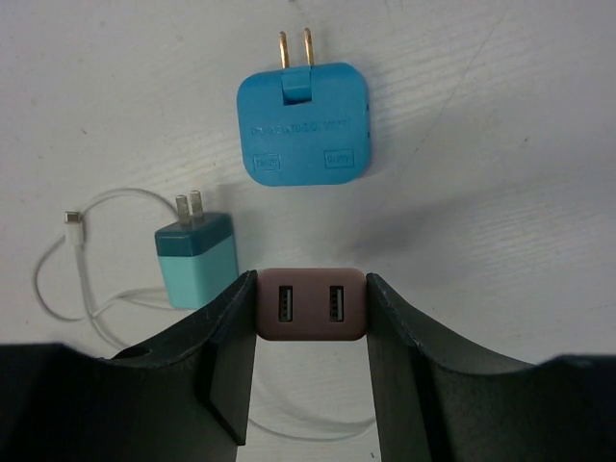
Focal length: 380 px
### If a pointer moved straight across the picture from right to left, would it pass the brown plug seen at <311, 306> before the teal charger seen at <198, 255>?
yes

### For an observer opposite the camera and looking at it, does the teal charger seen at <198, 255> appear to the right of the blue adapter seen at <303, 121>?
yes

### A gripper starting at the camera moves straight at a fixed speed. Which of the teal charger seen at <198, 255> or the brown plug seen at <311, 306> takes less time to reach?
the brown plug

